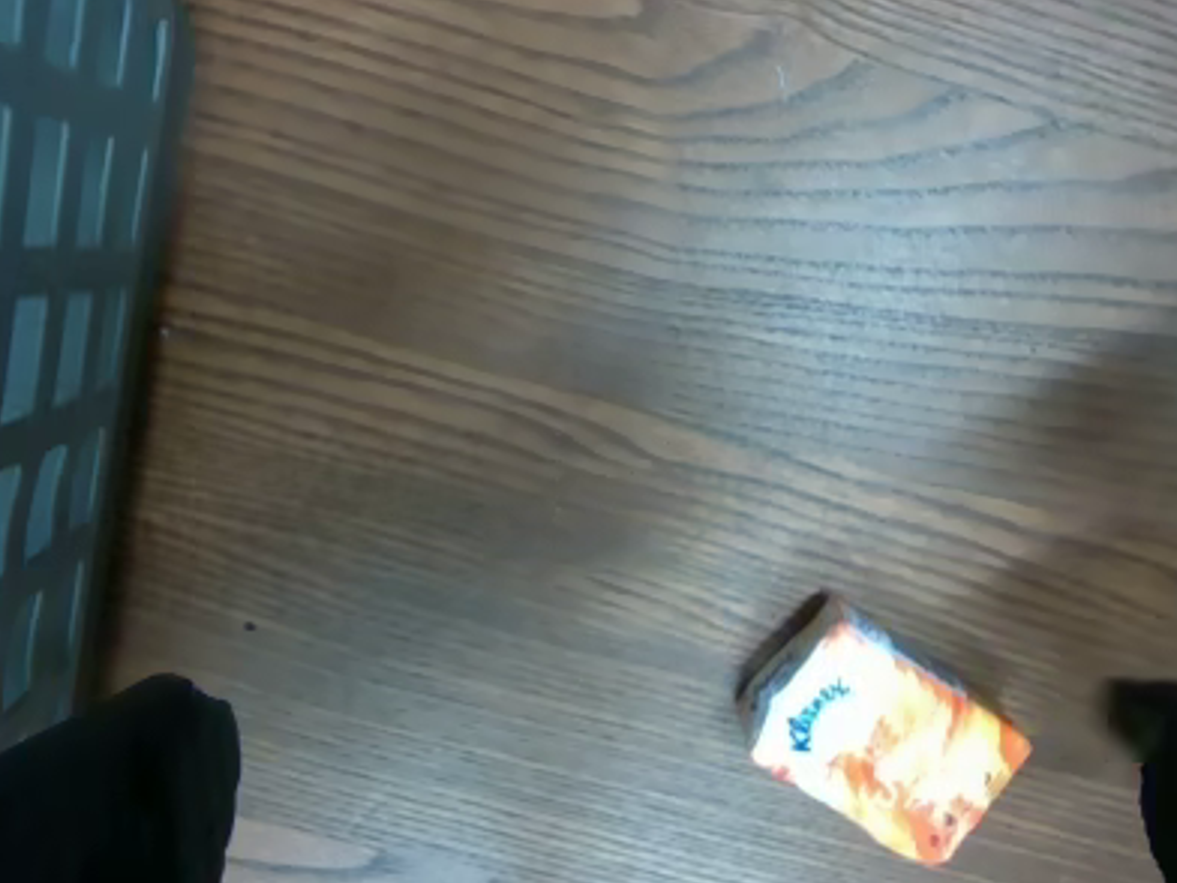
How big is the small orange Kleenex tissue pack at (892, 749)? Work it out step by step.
True size ≈ 8.1 cm
Edge pixels: (768, 658), (983, 816)
Size in pixels = √((983 − 768)² + (816 − 658)²) = 267 px
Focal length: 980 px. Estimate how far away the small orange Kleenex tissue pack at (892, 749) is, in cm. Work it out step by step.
Depth = focal length × true size / size in pixels = 980 × 8.1 / 267 = 29.7 cm
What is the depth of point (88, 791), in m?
0.076
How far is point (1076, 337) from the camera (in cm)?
31.0
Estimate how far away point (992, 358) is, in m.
0.309
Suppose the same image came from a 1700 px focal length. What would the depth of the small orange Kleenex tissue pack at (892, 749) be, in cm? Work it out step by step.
Depth = focal length × true size / size in pixels = 1700 × 8.1 / 267 = 51.6 cm
